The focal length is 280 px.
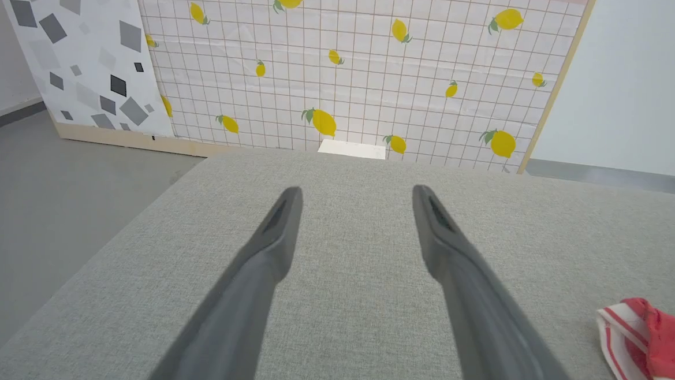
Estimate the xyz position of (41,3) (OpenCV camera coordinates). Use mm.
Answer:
(-965, -605, 841)

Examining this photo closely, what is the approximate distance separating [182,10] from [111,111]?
21.10 inches

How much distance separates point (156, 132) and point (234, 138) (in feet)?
1.065

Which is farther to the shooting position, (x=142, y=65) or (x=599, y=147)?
(x=599, y=147)

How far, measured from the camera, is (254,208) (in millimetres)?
343

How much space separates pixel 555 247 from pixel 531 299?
89mm

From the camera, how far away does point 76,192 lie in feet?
3.169

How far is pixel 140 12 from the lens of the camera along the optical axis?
820mm

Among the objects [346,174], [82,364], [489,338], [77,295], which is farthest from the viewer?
[346,174]

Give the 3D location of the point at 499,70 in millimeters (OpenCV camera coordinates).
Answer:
(465, -345, 771)

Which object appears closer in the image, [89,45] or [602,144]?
[89,45]

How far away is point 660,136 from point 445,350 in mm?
1409

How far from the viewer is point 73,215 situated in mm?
881

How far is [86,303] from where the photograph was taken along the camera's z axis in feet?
0.805

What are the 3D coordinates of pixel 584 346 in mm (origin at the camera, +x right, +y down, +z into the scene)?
(193, 123, 211)

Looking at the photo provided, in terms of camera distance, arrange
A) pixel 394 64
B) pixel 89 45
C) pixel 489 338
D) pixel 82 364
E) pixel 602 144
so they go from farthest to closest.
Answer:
pixel 602 144, pixel 89 45, pixel 394 64, pixel 82 364, pixel 489 338

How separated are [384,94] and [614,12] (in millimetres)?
763

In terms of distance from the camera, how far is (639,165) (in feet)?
3.425

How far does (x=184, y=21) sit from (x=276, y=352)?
970 millimetres

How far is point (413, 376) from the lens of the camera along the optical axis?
199mm

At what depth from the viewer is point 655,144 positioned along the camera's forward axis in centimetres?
98.6

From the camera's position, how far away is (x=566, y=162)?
1082 millimetres

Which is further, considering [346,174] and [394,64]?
[394,64]
